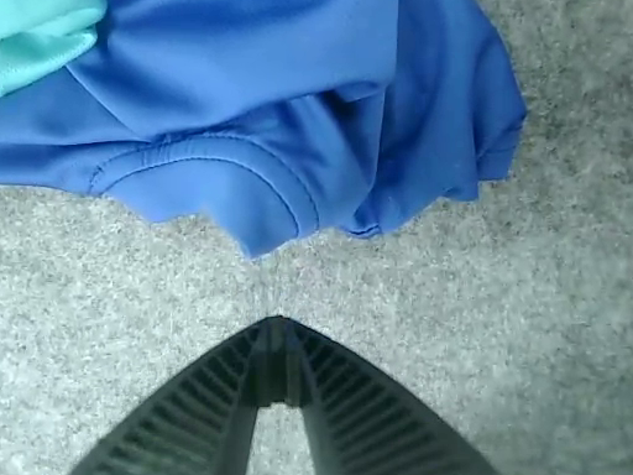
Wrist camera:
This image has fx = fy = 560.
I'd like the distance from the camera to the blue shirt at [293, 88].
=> 6.0 in
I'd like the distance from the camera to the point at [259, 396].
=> 4.5 in
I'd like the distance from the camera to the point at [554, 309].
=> 7.9 in
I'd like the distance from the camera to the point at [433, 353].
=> 8.1 in
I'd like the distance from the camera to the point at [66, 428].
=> 9.0 in
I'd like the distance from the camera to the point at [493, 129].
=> 6.9 in
